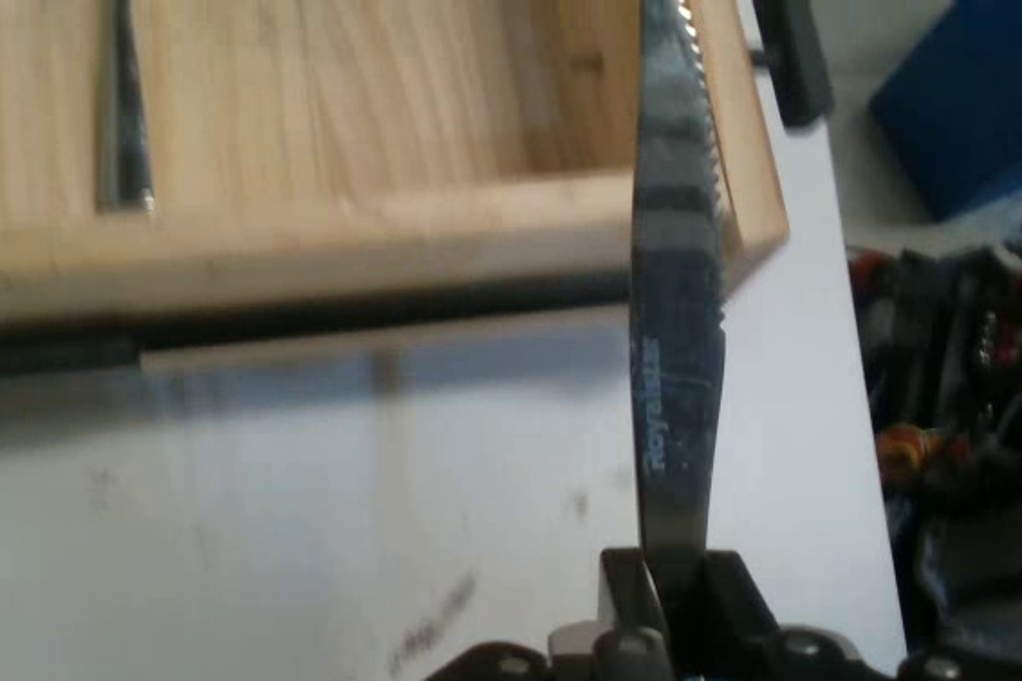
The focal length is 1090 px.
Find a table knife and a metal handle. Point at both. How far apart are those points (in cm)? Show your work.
Table knife: pixel (676, 360), depth ≈ 17.8 cm
Metal handle: pixel (123, 109), depth ≈ 41.3 cm
Difference across the image ≈ 19.8 cm
Depth difference = 41.3 - 17.8 = 23.5 cm
Straight-line distance = sqrt(difference across the image^2 + depth difference^2) = sqrt(19.8^2 + 23.5^2) = 30.7 cm
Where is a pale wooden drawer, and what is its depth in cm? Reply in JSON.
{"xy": [347, 237], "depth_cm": 31.5}
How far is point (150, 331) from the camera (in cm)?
34.5
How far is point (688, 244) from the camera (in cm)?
17.6
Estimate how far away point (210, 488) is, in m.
0.40
